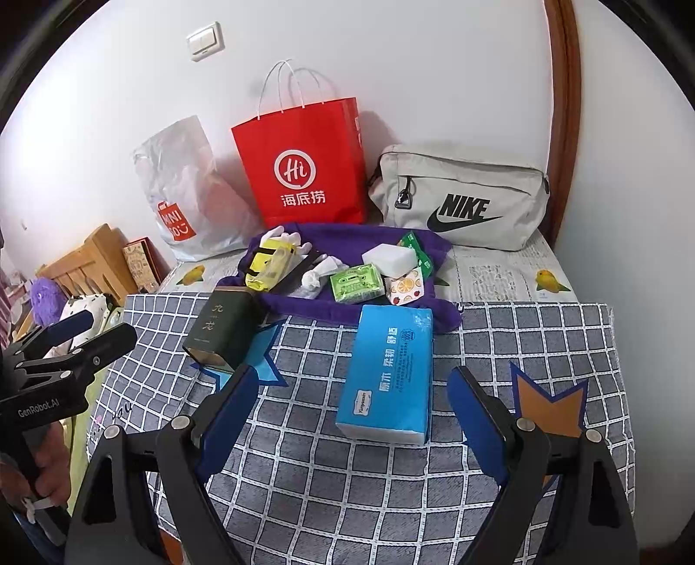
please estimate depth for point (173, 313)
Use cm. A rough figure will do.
44
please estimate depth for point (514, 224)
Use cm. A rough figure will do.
43
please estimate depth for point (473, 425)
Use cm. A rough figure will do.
8
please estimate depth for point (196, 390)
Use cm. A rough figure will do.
33
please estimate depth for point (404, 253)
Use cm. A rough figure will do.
40
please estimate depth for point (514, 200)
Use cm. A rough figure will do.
41
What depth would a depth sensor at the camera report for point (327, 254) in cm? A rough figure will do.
51
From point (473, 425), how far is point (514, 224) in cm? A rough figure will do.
47
